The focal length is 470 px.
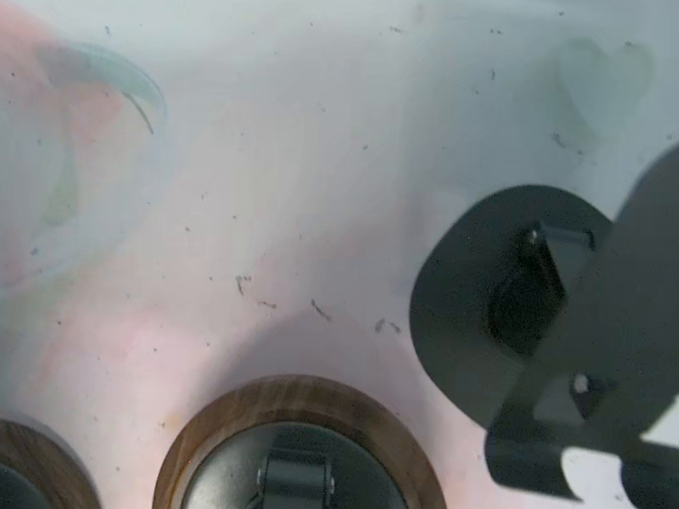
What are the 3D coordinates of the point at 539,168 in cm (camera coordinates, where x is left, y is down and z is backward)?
(-7.1, -2.8, -19.3)

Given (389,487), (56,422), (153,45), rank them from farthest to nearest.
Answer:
(153,45) → (56,422) → (389,487)

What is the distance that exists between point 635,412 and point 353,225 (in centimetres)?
9.9

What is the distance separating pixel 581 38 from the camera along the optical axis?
201 mm

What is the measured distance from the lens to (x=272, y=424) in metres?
0.140

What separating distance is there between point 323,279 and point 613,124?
11.8cm

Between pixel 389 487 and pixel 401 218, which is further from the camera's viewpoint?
pixel 401 218

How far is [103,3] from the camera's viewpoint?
0.183 m

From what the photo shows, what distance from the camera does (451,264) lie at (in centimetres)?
18.4

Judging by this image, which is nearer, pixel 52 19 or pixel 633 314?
pixel 633 314

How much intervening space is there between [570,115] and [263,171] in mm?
114

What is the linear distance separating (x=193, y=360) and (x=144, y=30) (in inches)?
4.73

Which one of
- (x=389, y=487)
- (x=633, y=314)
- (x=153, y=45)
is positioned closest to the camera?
(x=633, y=314)

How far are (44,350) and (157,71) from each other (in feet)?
0.358

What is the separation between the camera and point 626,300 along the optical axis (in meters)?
0.111

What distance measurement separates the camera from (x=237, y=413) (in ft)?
0.468

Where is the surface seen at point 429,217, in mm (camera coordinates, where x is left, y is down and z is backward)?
(-31, -11, -186)

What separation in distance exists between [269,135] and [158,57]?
2.04 inches

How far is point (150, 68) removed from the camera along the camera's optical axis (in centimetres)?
18.2

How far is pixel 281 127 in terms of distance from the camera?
18.4 centimetres

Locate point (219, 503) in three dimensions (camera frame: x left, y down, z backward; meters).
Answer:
(0.037, 0.072, -0.136)

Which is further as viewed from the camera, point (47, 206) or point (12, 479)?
point (47, 206)

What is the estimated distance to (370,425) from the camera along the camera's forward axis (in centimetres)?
14.3
